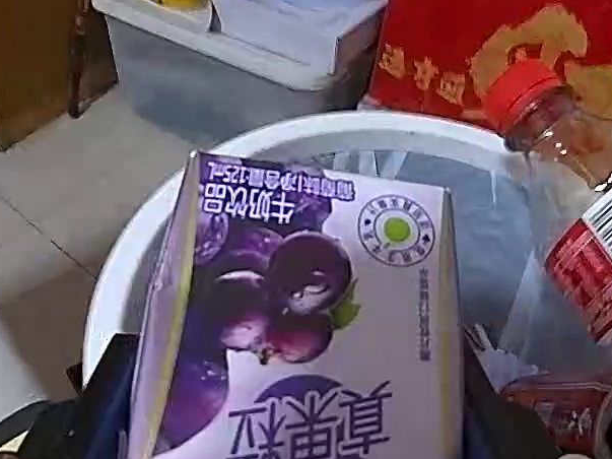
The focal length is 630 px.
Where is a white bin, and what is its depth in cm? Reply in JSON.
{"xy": [113, 269], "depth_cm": 21.5}
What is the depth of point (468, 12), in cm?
73.5
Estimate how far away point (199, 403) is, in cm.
8.3
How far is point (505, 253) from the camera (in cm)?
30.5
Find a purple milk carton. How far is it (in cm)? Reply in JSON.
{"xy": [294, 371], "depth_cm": 8.6}
